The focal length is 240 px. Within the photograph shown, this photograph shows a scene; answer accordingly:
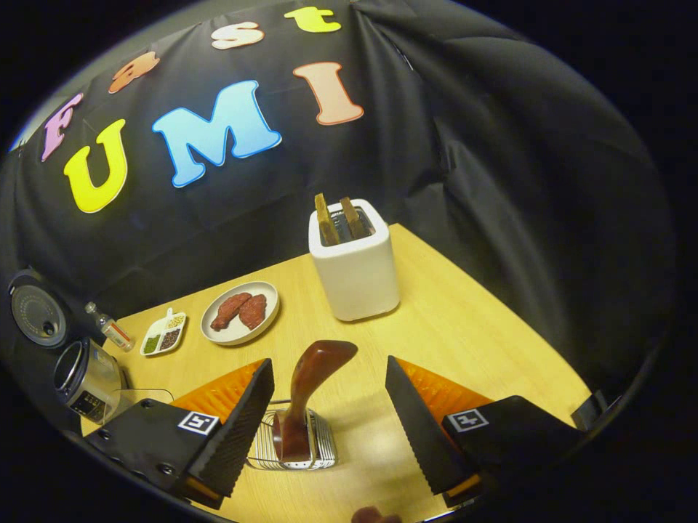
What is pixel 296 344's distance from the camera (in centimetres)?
37.6

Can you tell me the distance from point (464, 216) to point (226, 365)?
85.0 centimetres

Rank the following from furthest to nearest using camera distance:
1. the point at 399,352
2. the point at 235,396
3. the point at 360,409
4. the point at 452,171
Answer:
1. the point at 452,171
2. the point at 399,352
3. the point at 360,409
4. the point at 235,396

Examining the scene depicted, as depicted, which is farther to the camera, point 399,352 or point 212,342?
point 212,342

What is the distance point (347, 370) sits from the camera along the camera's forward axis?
30.7 cm

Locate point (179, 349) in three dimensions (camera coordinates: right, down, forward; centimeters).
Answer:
(-40.2, 24.0, 41.1)

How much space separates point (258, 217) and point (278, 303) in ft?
1.12

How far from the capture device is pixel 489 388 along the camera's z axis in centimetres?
21.5

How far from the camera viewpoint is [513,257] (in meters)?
0.62

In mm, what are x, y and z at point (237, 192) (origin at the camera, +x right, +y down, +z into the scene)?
(-323, -233, 602)

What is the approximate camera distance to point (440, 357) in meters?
0.28

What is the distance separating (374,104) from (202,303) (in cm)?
91.3

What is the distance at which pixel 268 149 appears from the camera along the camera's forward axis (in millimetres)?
582

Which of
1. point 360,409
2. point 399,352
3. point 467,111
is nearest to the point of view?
point 360,409

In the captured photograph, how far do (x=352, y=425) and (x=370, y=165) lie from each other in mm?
773

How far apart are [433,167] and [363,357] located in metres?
0.76

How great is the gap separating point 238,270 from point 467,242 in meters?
0.80

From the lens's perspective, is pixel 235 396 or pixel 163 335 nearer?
pixel 235 396

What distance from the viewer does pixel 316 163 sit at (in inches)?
25.63

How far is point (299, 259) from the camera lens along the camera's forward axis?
647 millimetres

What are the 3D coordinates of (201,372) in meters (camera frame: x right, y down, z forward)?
(-0.288, 0.251, 0.343)

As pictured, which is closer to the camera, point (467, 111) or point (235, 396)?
point (235, 396)

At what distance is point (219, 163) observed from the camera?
54.6 cm
